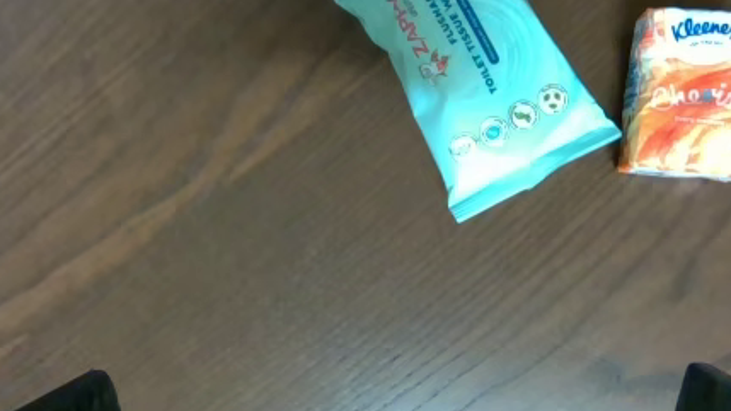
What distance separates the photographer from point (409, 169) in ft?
0.920

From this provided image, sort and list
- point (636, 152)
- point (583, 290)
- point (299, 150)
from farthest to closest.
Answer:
1. point (299, 150)
2. point (583, 290)
3. point (636, 152)

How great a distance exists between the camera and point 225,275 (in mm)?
291

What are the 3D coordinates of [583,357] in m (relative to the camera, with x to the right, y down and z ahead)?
(0.107, 0.074, 0.265)

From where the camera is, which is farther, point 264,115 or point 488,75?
point 264,115

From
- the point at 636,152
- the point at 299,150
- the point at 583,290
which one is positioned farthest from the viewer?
the point at 299,150

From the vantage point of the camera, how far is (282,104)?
0.291 m

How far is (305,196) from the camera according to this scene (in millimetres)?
287

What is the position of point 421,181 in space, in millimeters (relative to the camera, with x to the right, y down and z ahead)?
(29, -12, 279)

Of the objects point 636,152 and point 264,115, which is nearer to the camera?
point 636,152

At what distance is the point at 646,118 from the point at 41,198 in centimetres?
31.0

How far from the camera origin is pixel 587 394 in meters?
0.264

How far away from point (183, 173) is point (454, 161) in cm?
14.3

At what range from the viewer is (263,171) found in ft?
0.954

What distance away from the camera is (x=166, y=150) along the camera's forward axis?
29.8cm

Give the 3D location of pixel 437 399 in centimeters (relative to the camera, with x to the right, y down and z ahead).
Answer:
(3.6, 9.7, 27.4)

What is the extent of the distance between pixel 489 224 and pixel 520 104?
0.061 meters

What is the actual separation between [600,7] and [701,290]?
0.482 feet

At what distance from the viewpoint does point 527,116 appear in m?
0.249

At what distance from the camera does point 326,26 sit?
0.289m

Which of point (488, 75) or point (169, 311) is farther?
point (169, 311)

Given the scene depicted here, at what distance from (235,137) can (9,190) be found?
13.2cm

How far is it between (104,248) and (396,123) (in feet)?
0.555
